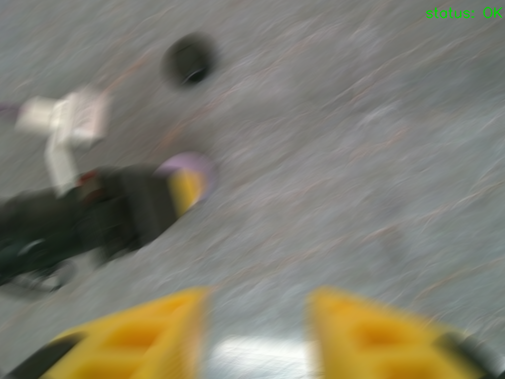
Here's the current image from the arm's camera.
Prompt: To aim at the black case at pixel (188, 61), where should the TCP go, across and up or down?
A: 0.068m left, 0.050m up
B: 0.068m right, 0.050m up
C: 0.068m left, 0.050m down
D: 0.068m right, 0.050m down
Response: A

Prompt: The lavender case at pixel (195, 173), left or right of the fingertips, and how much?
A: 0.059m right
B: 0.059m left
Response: B

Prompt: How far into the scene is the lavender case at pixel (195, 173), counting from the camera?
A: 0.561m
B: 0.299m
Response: B

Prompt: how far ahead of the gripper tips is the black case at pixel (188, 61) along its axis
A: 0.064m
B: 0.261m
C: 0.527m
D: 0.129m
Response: B

